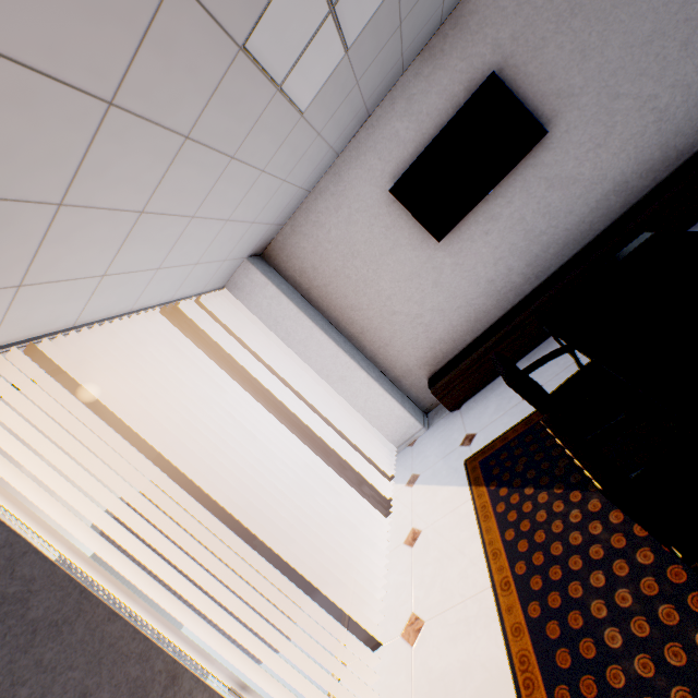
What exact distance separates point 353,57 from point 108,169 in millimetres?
1999

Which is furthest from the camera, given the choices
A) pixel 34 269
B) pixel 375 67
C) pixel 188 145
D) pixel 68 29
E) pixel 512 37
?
pixel 512 37

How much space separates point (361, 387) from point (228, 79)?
3.23m

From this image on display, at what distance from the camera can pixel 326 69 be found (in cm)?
241

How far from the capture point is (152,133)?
1.65 meters

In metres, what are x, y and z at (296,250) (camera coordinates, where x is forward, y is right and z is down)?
(4.34, -0.66, -1.23)

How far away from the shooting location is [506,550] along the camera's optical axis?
218 centimetres

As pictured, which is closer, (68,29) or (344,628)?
(68,29)

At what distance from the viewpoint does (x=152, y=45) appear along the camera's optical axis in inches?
52.6

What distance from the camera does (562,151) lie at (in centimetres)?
357

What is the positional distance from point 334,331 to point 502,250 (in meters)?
2.17

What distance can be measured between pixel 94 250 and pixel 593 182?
4440 mm

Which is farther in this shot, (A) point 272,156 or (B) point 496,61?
(B) point 496,61

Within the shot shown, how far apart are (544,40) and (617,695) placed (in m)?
4.79

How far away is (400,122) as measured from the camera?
3.74 metres

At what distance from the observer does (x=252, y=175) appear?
2.71 m

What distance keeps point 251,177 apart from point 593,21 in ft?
11.5

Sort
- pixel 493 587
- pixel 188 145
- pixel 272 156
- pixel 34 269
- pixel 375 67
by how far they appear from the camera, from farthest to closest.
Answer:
pixel 375 67, pixel 272 156, pixel 493 587, pixel 188 145, pixel 34 269

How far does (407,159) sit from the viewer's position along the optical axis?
3.83m

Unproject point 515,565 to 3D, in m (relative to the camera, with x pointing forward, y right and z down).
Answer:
(2.06, 0.98, 1.28)

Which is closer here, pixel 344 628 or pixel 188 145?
pixel 188 145

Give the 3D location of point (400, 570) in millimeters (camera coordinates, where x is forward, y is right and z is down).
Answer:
(2807, 417, 1785)

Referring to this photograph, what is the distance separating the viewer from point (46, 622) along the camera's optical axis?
136 cm
